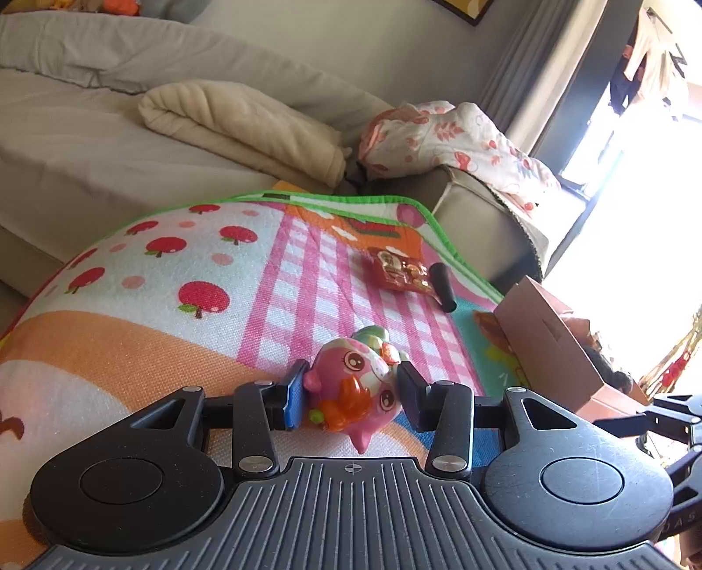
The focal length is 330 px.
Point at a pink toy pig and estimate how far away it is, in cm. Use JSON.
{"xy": [355, 390], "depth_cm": 11.9}
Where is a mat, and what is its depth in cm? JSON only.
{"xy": [131, 341], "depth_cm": 12.9}
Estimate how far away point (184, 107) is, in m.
0.498
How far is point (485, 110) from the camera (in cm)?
87.4
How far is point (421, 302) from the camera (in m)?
0.320
